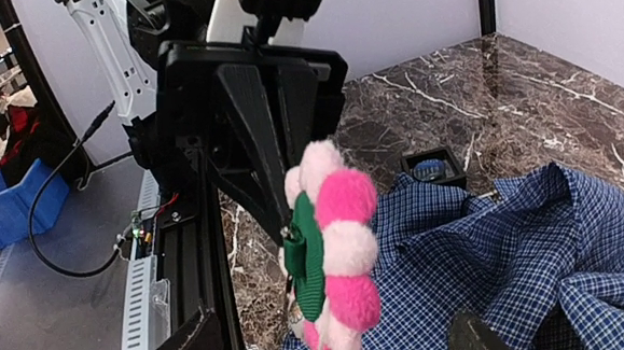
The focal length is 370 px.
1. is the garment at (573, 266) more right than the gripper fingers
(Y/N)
Y
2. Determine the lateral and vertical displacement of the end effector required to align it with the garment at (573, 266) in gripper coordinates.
right: 174 mm; down: 89 mm
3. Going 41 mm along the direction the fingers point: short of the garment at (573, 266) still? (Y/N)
Y
